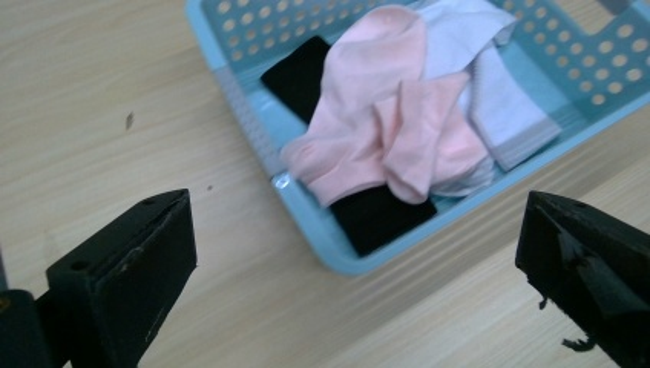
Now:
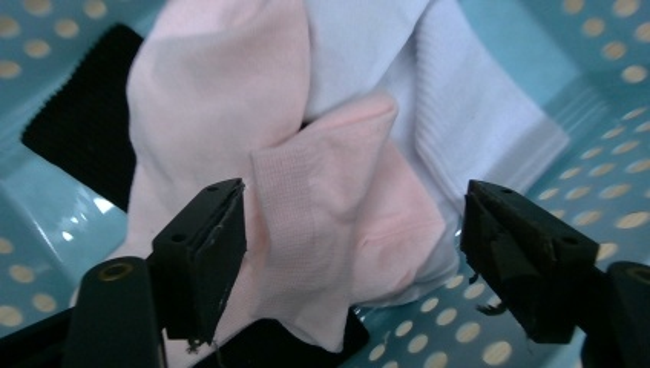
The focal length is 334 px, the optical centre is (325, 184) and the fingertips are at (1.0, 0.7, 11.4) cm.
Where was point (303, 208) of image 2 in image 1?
[418, 115]
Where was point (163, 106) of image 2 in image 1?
[343, 69]
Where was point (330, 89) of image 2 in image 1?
[431, 73]
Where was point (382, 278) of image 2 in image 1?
[451, 166]
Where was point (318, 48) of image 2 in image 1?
[427, 54]
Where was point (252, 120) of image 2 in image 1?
[392, 78]
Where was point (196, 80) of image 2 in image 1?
[364, 59]
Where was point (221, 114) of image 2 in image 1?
[375, 75]
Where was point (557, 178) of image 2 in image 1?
[553, 147]
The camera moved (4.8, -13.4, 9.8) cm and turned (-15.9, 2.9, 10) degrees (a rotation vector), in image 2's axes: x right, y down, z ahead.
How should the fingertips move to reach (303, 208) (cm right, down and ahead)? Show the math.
Match in image 1: (418, 115)
Lens distortion: small
Corrected for the turn = (418, 115) rotated by (15.9, -2.9, -10) degrees = (386, -4)
Shift in y = -4 − 208 = -212 px
Pixels from centre = -4 − 184 = -188 px
Depth = (focal length × move down − pixels from centre × move ahead) ÷ shift = (334 × (-13.4) − (-188) × 9.8) ÷ (-212) = (-4475.6 − (-1842.4)) ÷ (-212) = -2633.2 ÷ (-212) = 12.4 cm
Right of the camera = (x − centre x) × depth ÷ focal length = (303 − 325) × 12.4 ÷ 334 = -0.8 cm
Down from the camera = (y − centre y) × depth ÷ focal length = (208 − 184) × 12.4 ÷ 334 = 0.9 cm
From the fingertips = (right, down, depth) − fingertips = (-0.8, 0.9, 12.4) − (1.0, 0.7, 11.4) = (-1.8, 0.2, 1.0) cm
Would the fingertips close on that exact spot? maybe
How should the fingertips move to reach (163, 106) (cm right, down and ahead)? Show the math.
Match in image 1: (343, 69)
Lens distortion: small
Corrected for the turn = (343, 69) rotated by (15.9, -2.9, -10) degrees = (295, -49)
Shift in y = -49 − 106 = -155 px
Pixels from centre = -49 − 184 = -233 px
Depth = (focal length × move down − pixels from centre × move ahead) ÷ shift = (334 × (-13.4) − (-233) × 9.8) ÷ (-155) = (-4475.6 − (-2283.4)) ÷ (-155) = -2192.2 ÷ (-155) = 14.1 cm
Right of the camera = (x − centre x) × depth ÷ focal length = (163 − 325) × 14.1 ÷ 334 = -6.8 cm
Down from the camera = (y − centre y) × depth ÷ focal length = (106 − 184) × 14.1 ÷ 334 = -3.3 cm
From the fingertips = (right, down, depth) − fingertips = (-6.8, -3.3, 14.1) − (1.0, 0.7, 11.4) = (-7.8, -4.0, 2.7) cm
Would the fingertips close on that exact spot? no
